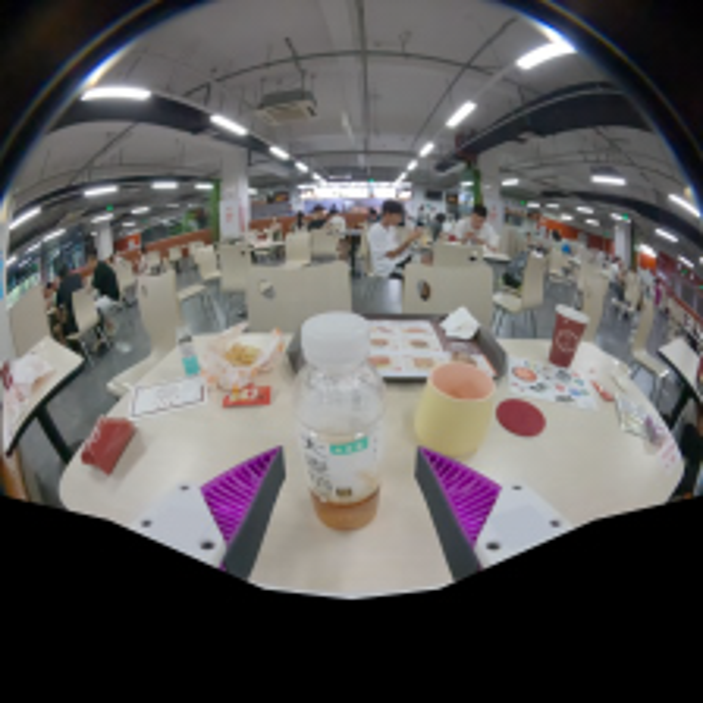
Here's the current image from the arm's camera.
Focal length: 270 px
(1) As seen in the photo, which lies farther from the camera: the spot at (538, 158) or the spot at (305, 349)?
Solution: the spot at (538, 158)
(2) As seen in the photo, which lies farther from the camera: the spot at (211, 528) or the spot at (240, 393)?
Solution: the spot at (240, 393)
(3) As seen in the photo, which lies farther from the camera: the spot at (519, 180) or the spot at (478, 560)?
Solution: the spot at (519, 180)
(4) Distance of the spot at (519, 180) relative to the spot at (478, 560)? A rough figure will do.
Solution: 8444 millimetres
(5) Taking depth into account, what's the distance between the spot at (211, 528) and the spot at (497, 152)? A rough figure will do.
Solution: 7780 millimetres
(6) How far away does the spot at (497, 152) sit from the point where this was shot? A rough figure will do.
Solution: 4704 millimetres
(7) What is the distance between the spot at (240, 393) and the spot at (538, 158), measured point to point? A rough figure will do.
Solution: 7699 millimetres
